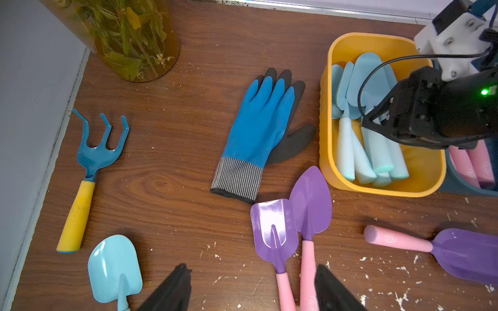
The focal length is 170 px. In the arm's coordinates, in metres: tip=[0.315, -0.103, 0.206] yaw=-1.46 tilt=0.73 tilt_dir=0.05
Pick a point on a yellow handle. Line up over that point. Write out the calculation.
Yellow handle: at (71, 237)
Where the gripper would land: (243, 233)
Error right in the image ≈ -0.263 m
Error up in the image ≈ 0.000 m
Image right, in the arm's axes = (cos(yaw), sin(yaw)) = (cos(-1.46), sin(-1.46)) = (0.111, -0.994)
Image up, in the arm's axes = (-sin(yaw), cos(yaw)) = (0.994, 0.111)
Move = error right × image right + error up × image up = -0.263 × (0.111, -0.994) + 0.000 × (0.994, 0.111) = (-0.029, 0.261) m
Goal = tip + move = (0.315, -0.103) + (-0.029, 0.261) = (0.286, 0.158) m
Length of the move = √((-0.029)² + 0.261²) = 0.263 m
Lined up before moving (within 0.02 m)? 0.263 ≥ 0.02, so no
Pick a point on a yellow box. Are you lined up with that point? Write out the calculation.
Yellow box: at (426, 161)
Where the gripper would land: (243, 233)
Error right in the image ≈ 0.277 m
Error up in the image ≈ 0.100 m
Image right, in the arm's axes = (cos(yaw), sin(yaw)) = (cos(-1.46), sin(-1.46)) = (0.111, -0.994)
Image up, in the arm's axes = (-sin(yaw), cos(yaw)) = (0.994, 0.111)
Move = error right × image right + error up × image up = 0.277 × (0.111, -0.994) + 0.100 × (0.994, 0.111) = (0.130, -0.264) m
Goal = tip + move = (0.315, -0.103) + (0.130, -0.264) = (0.445, -0.367) m
Length of the move = √(0.130² + (-0.264)²) = 0.294 m
Lined up (within 0.02 m)? 0.294 ≥ 0.02, so no
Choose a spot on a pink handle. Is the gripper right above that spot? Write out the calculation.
Pink handle: at (377, 235)
Where the gripper would land: (243, 233)
Error right in the image ≈ 0.198 m
Error up in the image ≈ -0.002 m
Image right, in the arm's axes = (cos(yaw), sin(yaw)) = (cos(-1.46), sin(-1.46)) = (0.111, -0.994)
Image up, in the arm's axes = (-sin(yaw), cos(yaw)) = (0.994, 0.111)
Move = error right × image right + error up × image up = 0.198 × (0.111, -0.994) + (-0.002) × (0.994, 0.111) = (0.020, -0.197) m
Goal = tip + move = (0.315, -0.103) + (0.020, -0.197) = (0.335, -0.300) m
Length of the move = √(0.020² + (-0.197)²) = 0.198 m
Lined up (within 0.02 m)? 0.198 ≥ 0.02, so no
